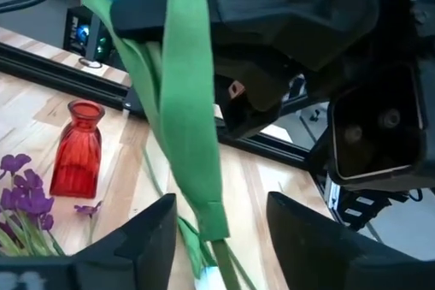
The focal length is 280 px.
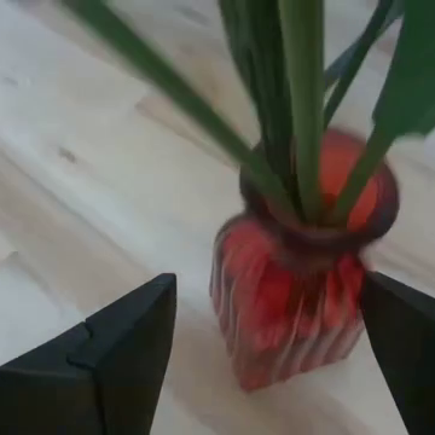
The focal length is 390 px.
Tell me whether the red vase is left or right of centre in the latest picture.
Right.

